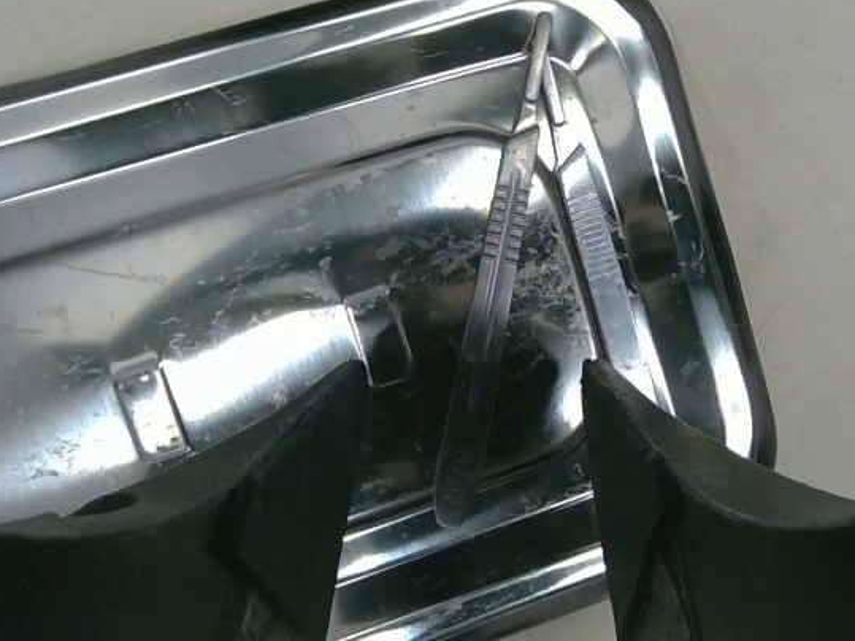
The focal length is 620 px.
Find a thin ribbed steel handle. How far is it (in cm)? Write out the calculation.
Pixel: (492, 284)
Edges: (447, 527), (545, 55)
Apparent size = √((545 - 447)² + (527 - 55)²) = 482 px
Real size ≈ 12.5 cm
Depth = focal length × real size / apparent size = 620 × 12.5 / 482 = 16.1 cm
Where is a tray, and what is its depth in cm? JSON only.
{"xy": [698, 262], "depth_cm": 16.4}
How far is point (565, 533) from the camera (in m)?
0.165
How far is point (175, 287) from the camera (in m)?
0.151
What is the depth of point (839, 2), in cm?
17.1
